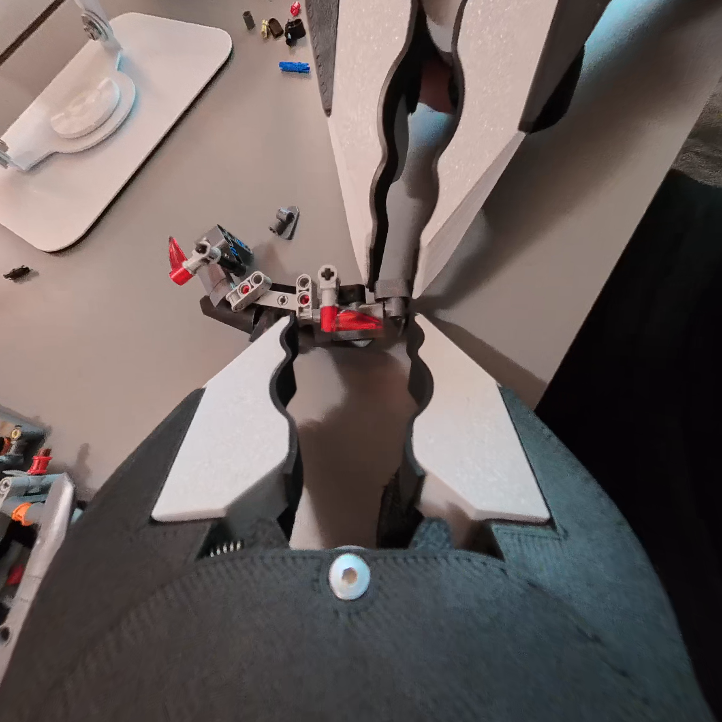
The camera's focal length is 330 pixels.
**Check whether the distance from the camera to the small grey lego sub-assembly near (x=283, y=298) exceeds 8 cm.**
yep

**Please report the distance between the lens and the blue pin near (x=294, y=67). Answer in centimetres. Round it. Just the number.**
22

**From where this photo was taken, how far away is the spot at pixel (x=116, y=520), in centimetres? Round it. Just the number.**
6

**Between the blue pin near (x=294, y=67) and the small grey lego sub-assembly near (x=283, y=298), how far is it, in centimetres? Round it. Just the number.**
19

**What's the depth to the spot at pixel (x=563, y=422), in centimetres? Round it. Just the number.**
20

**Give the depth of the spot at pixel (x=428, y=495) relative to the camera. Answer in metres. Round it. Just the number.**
0.07

